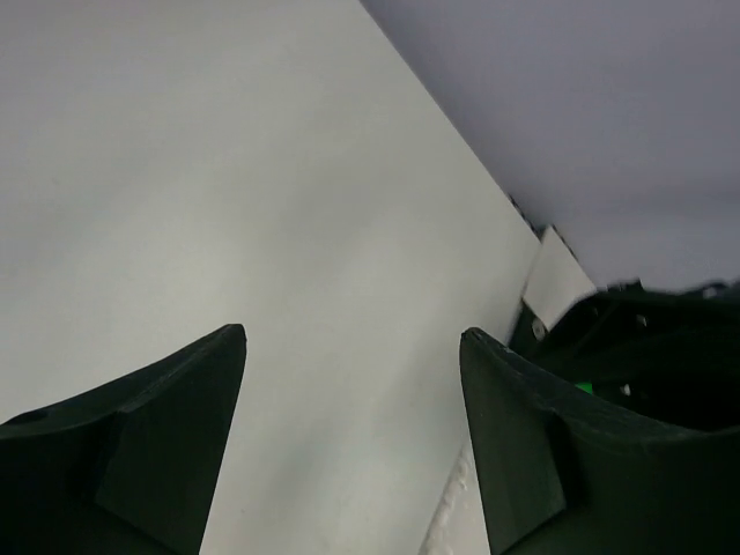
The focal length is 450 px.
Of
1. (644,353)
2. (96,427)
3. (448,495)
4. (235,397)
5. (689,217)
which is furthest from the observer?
(689,217)

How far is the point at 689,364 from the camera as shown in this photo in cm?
20.1

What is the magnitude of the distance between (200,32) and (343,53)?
0.629 ft

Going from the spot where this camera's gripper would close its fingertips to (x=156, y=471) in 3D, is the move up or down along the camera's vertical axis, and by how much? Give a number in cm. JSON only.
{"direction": "down", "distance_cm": 2.0}

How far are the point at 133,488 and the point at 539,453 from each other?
0.239ft

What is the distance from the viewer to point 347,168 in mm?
532

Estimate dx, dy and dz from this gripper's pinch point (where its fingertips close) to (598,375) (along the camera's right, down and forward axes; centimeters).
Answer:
(12.1, 2.8, 7.3)

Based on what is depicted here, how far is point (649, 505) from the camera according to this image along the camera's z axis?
5.4cm

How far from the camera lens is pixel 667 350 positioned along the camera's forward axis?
0.206 m

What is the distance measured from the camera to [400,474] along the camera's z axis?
47.4cm

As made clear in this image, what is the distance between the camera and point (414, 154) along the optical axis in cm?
61.5

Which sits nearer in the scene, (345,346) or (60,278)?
(60,278)

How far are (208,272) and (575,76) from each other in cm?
54.5

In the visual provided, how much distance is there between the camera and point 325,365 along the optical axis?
0.451 meters

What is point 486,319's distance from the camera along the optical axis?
62.3 cm

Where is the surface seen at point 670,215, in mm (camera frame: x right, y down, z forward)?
(462, -105, 678)

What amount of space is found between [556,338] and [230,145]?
0.350 metres

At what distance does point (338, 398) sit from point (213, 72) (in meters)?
0.351

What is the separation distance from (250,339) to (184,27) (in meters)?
0.317

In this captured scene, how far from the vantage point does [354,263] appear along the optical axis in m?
0.504

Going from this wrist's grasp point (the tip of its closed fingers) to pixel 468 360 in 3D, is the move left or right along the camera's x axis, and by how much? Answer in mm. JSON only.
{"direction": "right", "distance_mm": 36}

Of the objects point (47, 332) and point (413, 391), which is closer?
point (47, 332)

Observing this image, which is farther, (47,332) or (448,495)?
(448,495)

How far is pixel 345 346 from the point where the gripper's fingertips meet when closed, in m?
0.325

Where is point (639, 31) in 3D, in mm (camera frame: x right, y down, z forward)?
(333, -307, 542)

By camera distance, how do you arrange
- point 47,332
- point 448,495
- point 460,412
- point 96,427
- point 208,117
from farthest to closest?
1. point 460,412
2. point 448,495
3. point 208,117
4. point 47,332
5. point 96,427

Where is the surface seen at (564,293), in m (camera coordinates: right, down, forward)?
(0.338, 0.014, 0.763)
